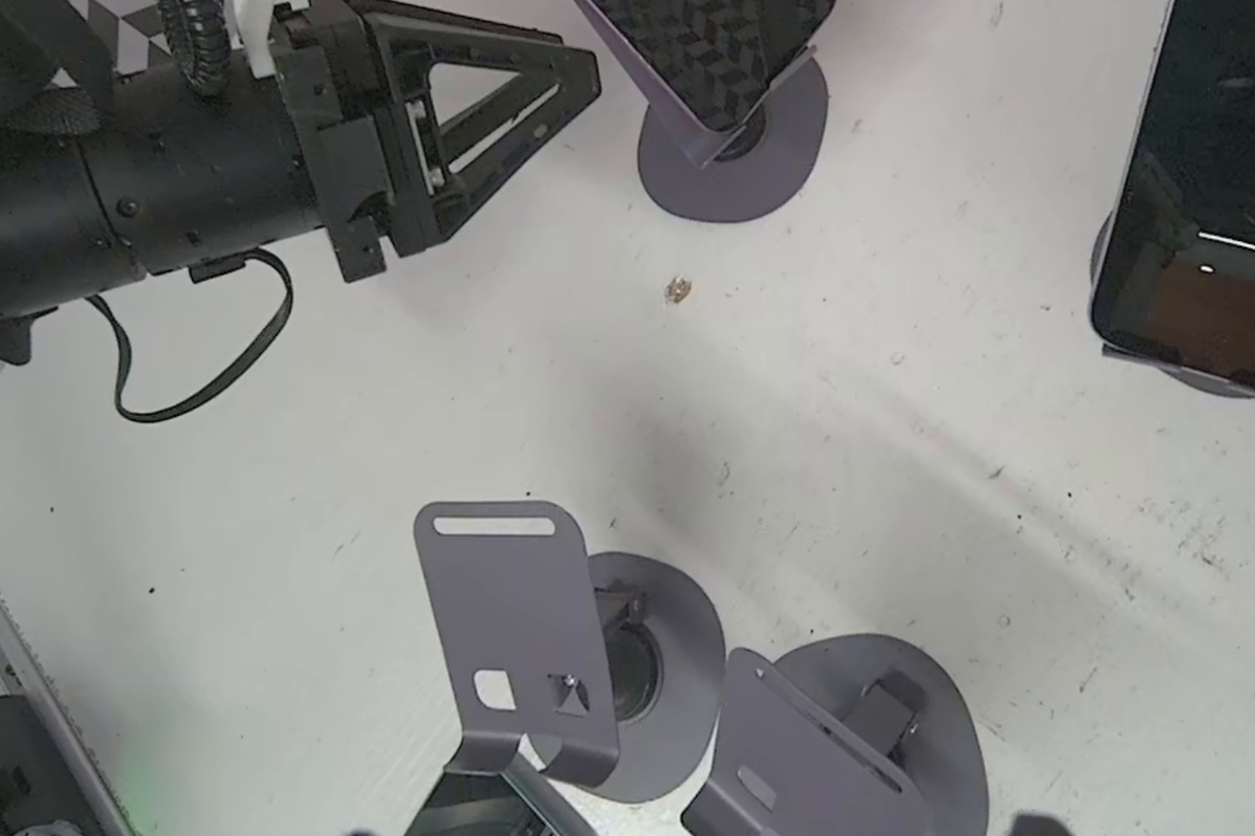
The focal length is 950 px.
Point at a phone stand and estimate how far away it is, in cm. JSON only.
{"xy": [579, 636], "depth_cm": 28.5}
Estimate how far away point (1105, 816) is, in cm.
29.1
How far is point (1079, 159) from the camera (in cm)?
35.1
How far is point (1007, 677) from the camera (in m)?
0.31
